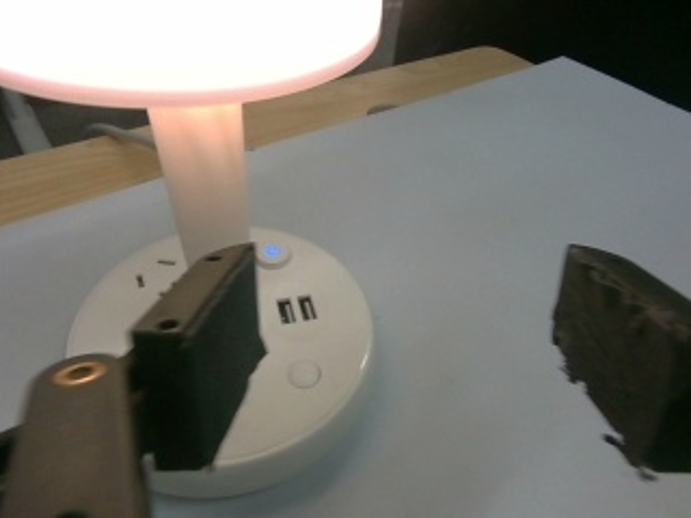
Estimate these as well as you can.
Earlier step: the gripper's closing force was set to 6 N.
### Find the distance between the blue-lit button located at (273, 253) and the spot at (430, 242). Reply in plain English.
Close to 103 mm.

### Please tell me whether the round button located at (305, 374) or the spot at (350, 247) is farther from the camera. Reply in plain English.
The spot at (350, 247), I'd say.

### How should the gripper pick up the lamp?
Gently, by its upright stem.

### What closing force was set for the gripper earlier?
6 N

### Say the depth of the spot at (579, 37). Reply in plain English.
Approximately 635 mm.

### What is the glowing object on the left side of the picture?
It is a white table lamp with a round base.

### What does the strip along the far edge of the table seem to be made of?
It seems to be made of light-coloured wood.

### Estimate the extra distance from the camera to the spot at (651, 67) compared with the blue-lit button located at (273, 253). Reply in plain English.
Just about 357 mm.

